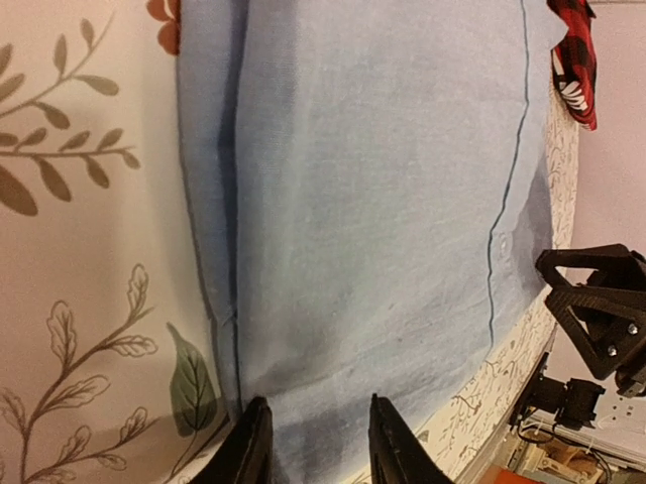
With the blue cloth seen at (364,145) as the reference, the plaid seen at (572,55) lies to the right in the picture.
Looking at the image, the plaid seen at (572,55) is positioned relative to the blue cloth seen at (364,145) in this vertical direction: up.
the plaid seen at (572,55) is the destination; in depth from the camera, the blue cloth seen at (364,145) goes farther
